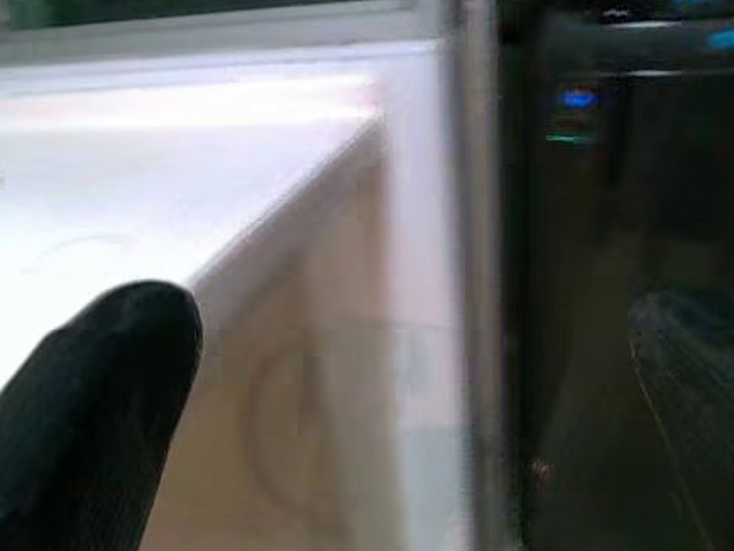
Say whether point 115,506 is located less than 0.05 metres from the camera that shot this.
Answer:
nope
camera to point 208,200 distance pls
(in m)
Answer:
0.431 metres or so.
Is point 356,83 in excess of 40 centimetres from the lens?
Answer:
yep
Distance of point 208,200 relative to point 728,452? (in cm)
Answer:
38.6 centimetres
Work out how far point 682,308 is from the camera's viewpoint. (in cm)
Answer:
I'd say 8.8 centimetres.
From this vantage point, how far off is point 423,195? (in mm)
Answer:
About 601 millimetres from the camera.
